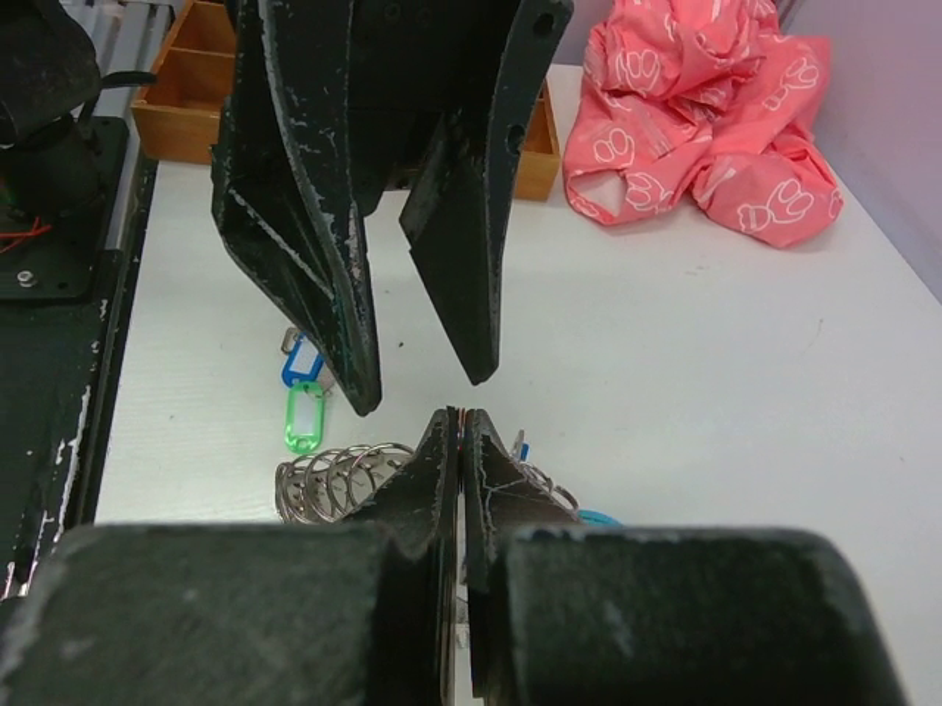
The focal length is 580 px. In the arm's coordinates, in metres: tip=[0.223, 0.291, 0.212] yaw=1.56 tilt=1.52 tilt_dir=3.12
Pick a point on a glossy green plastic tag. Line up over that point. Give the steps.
Glossy green plastic tag: pixel (305, 397)
Spot straight below the gripper: (395, 601)
Offset right in the image ≈ -0.066 m
Offset up in the image ≈ 0.120 m
Image right, in the arm's axes = (cos(yaw), sin(yaw)) = (cos(1.56), sin(1.56)) = (0.011, 1.000)
Image up, in the arm's axes = (-sin(yaw), cos(yaw)) = (-1.000, 0.011)
Move = offset right × image right + offset up × image up = -0.066 × (0.011, 1.000) + 0.120 × (-1.000, 0.011) = (-0.121, -0.065) m
New position = tip + move = (0.223, 0.291) + (-0.121, -0.065) = (0.102, 0.226) m
Length of the move = √((-0.121)² + (-0.065)²) = 0.137 m
Lined up to begin with (within 0.02 m)? 0.137 ≥ 0.02, so no
